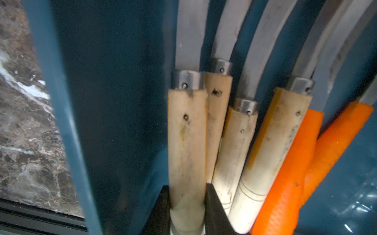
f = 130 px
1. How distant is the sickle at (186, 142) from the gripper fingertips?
4.9 centimeters
